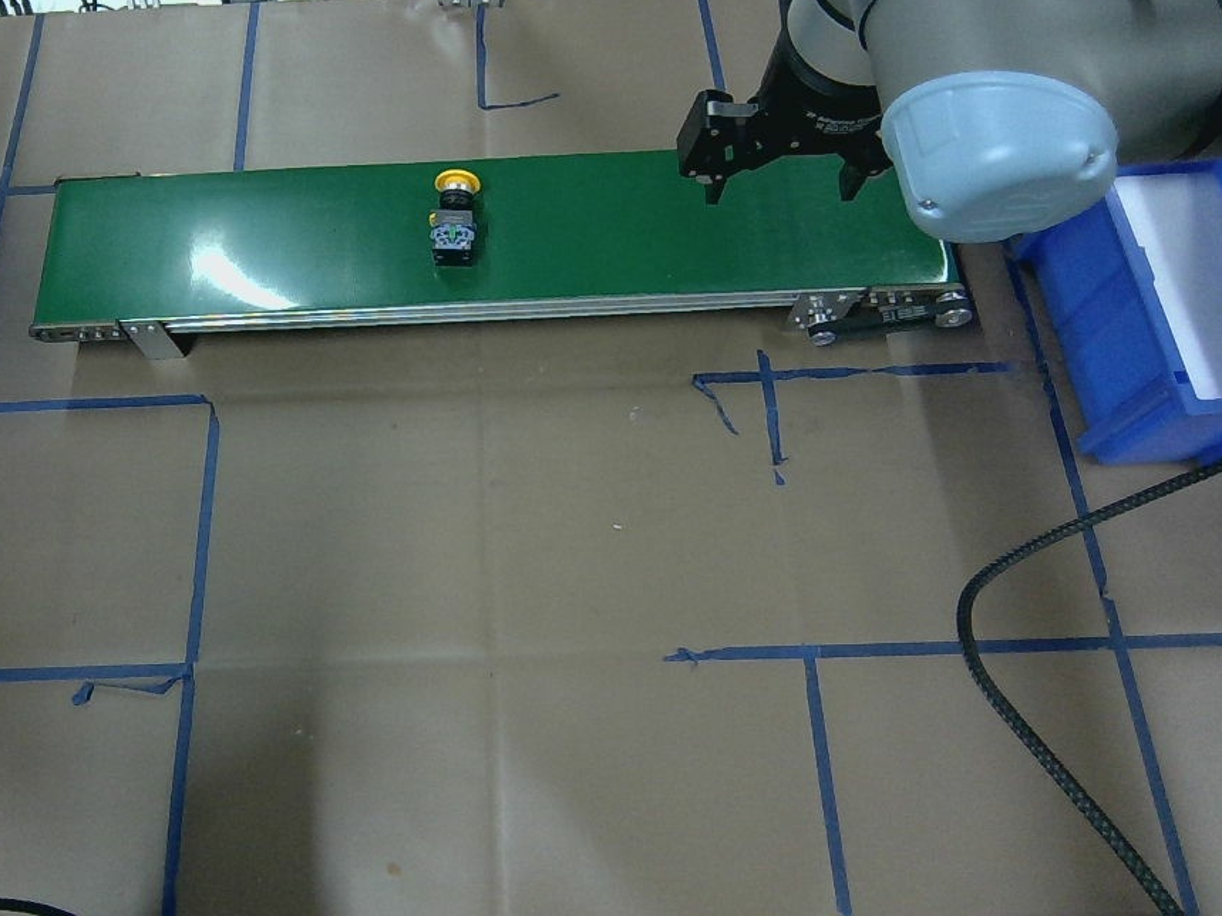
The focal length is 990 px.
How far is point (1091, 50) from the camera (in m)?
0.367
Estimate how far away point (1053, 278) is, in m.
0.881
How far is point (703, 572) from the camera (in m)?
0.806
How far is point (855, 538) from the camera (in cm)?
81.1
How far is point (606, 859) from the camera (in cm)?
71.9
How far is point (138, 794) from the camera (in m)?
0.762
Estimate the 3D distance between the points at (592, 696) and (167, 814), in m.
0.335
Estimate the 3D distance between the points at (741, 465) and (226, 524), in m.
0.439
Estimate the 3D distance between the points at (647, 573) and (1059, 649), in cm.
31.8
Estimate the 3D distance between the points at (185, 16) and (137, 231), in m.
0.335
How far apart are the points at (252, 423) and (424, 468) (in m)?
0.161
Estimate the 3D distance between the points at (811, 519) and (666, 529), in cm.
12.0
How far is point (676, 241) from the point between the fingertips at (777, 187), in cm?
17.6
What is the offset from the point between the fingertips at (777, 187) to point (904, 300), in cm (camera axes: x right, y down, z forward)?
15.3, 6.4, 14.8
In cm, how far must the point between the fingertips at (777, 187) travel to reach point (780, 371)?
23.2
